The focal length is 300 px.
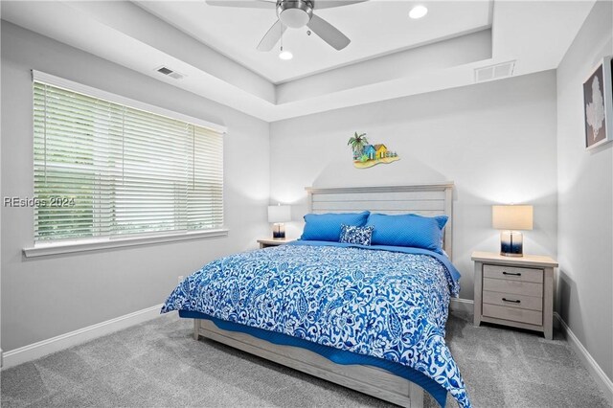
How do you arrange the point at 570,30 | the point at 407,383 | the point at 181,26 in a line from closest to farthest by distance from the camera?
the point at 407,383, the point at 570,30, the point at 181,26

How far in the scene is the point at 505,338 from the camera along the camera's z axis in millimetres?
2627

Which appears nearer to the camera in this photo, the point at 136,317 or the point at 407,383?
the point at 407,383

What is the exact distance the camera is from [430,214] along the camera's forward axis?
3623 mm

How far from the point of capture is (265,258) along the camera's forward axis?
248 centimetres

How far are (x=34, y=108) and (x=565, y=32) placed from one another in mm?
4211

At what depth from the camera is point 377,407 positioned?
171cm

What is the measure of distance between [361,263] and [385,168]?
80.2 inches

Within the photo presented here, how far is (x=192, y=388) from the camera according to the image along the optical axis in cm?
192

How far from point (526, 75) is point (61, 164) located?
4496 millimetres

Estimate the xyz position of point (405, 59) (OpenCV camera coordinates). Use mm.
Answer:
(1058, -1539, 3221)

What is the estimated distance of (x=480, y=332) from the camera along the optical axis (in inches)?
108

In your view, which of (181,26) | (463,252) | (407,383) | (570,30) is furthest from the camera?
(463,252)

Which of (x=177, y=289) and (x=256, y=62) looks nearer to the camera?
(x=177, y=289)

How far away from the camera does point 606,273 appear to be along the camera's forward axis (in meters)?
1.90

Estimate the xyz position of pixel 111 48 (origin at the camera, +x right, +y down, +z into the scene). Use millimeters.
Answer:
(-1683, -1344, 2605)

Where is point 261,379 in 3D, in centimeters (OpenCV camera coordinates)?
(-30, 117, 200)

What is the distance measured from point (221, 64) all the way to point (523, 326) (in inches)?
154

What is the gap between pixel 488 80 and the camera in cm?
329

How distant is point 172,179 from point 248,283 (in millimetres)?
1892

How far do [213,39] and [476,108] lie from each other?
2.92m

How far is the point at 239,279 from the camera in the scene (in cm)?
222

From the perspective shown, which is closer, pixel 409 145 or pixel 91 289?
pixel 91 289
